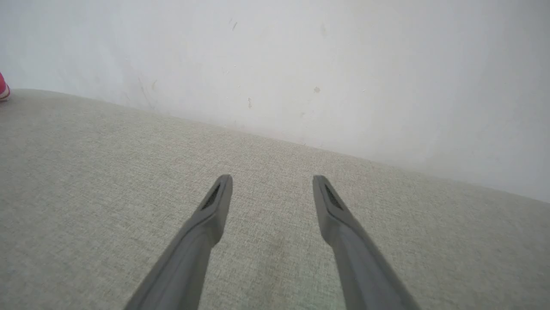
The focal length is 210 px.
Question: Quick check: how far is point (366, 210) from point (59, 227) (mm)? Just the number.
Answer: 230

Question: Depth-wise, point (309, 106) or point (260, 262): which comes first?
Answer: point (260, 262)

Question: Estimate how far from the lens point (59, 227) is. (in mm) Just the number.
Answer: 136

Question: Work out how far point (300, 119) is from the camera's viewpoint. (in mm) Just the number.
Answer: 391

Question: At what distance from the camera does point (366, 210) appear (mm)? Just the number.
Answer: 183

